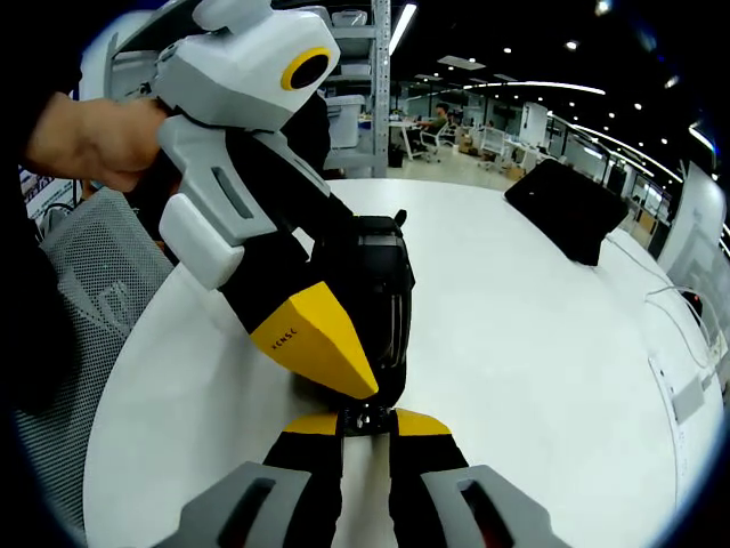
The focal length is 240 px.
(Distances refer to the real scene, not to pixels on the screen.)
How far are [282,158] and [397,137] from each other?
407.9cm

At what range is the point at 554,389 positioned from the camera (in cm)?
12.9

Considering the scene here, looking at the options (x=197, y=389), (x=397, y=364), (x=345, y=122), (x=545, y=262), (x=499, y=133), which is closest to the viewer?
(x=397, y=364)

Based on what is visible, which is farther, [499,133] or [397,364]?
[499,133]

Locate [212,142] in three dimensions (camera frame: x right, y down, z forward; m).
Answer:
(-0.063, -0.060, 0.069)

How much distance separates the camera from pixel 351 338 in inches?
3.28

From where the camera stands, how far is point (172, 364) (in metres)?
0.141

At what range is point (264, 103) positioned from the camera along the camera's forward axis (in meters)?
0.076

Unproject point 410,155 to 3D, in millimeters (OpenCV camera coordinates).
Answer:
(678, -2154, 3403)

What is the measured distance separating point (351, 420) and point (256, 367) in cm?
8.2

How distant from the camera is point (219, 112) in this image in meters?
0.064

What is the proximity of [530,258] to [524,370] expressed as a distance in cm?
17.6

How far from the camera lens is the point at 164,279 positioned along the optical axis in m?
0.230

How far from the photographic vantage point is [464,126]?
4025mm

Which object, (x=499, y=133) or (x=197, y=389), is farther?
(x=499, y=133)

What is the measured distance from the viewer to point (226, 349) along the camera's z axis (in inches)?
6.20

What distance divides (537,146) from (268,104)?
5.638m

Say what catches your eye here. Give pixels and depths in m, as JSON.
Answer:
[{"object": "blade hook", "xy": [367, 417], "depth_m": 0.110}]
